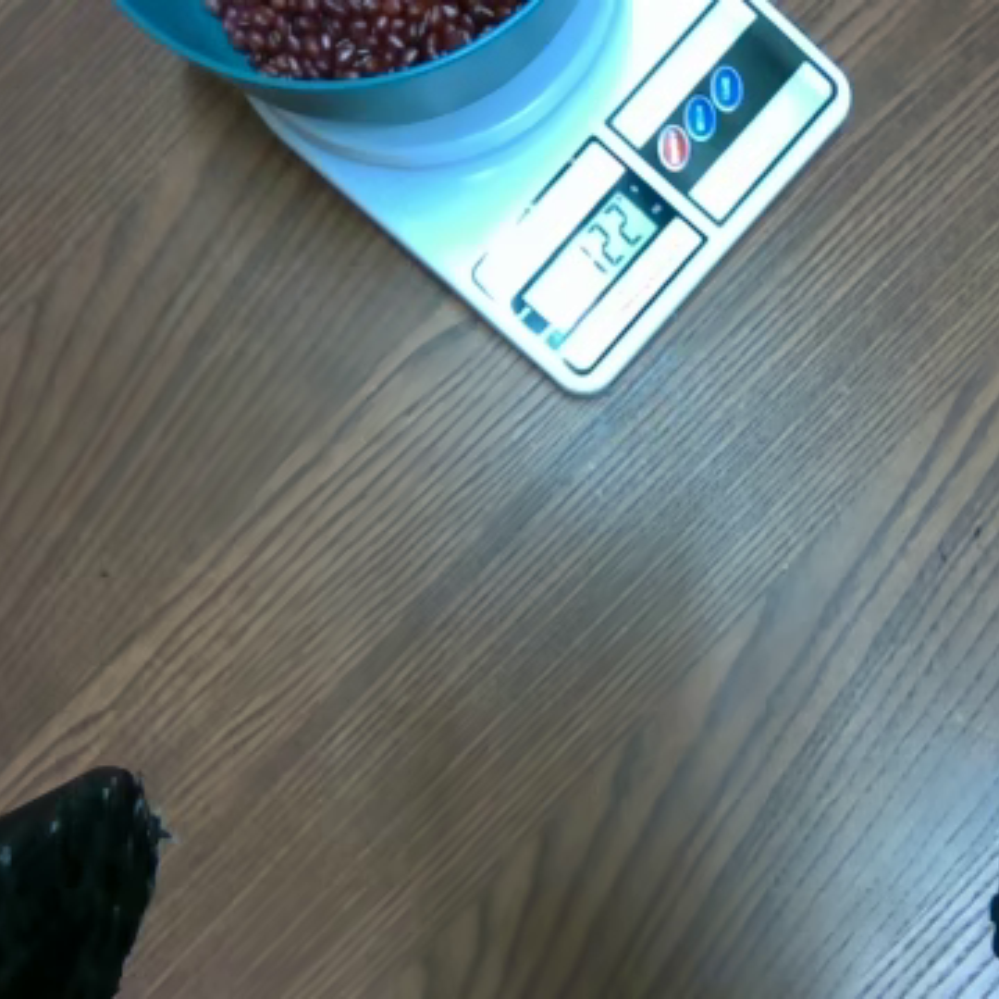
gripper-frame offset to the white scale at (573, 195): left: 0.7 cm, up: 2.9 cm and forward: 26.4 cm
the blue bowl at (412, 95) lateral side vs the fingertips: left
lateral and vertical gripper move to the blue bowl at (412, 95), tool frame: left: 5.3 cm and up: 6.3 cm
